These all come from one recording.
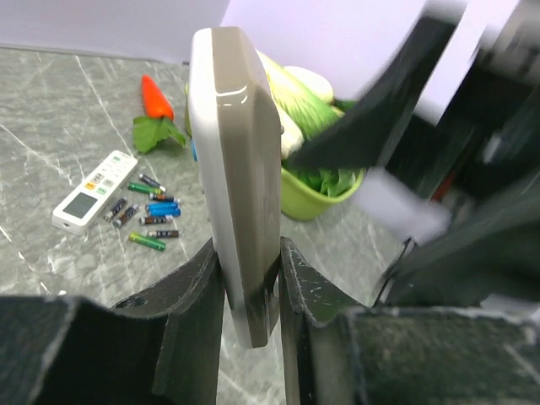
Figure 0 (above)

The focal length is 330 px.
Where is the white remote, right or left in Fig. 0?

left

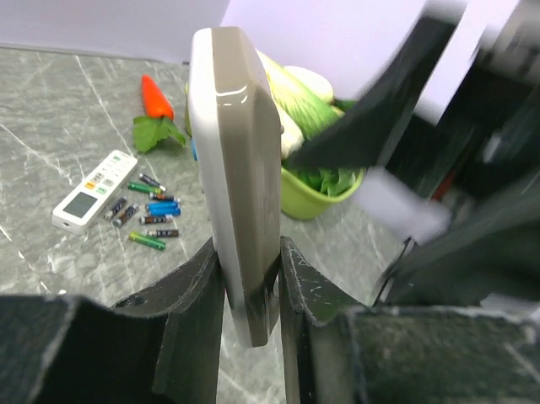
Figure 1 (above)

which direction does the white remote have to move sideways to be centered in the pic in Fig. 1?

right

